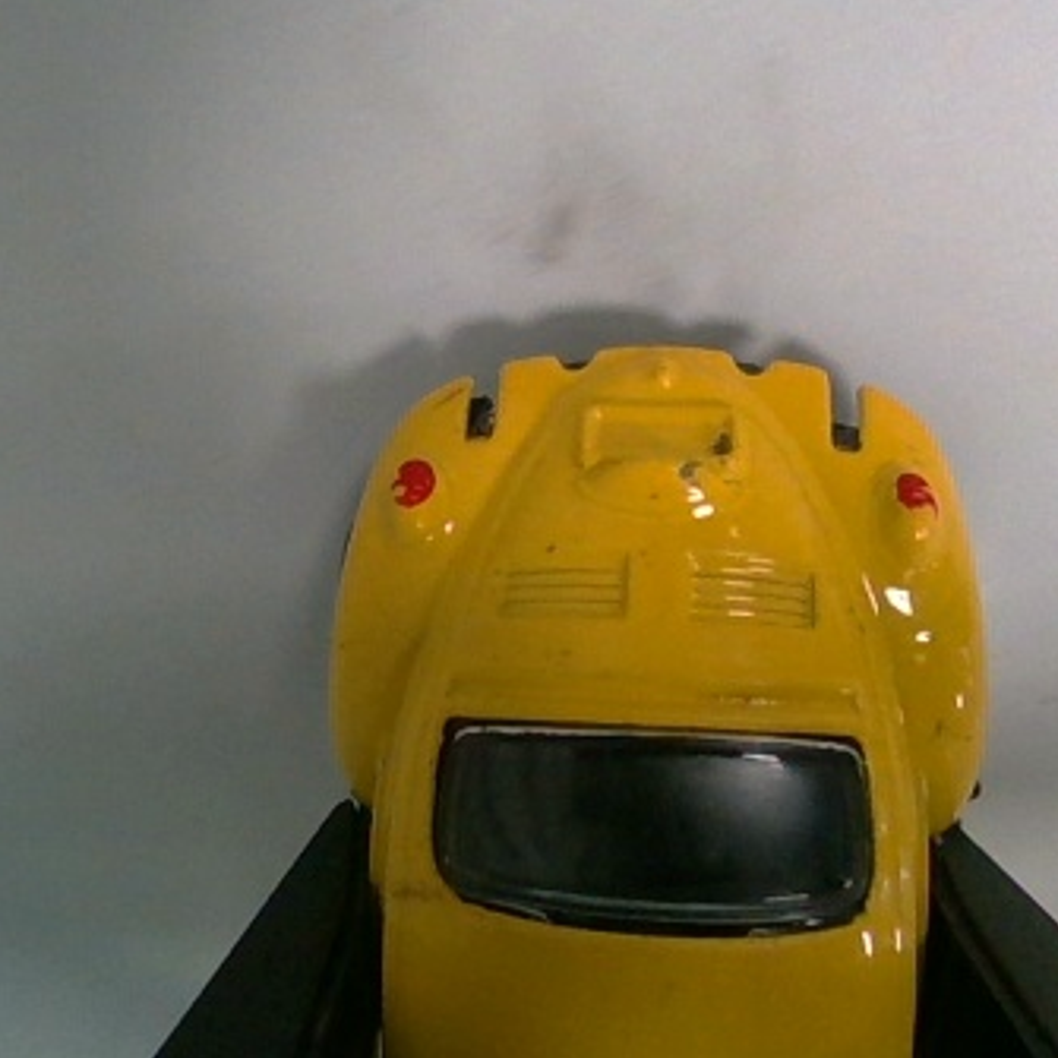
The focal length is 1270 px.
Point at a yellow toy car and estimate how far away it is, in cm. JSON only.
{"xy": [661, 683], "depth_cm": 7.4}
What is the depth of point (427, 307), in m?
0.093
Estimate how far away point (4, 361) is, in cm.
9.8
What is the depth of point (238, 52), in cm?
8.5
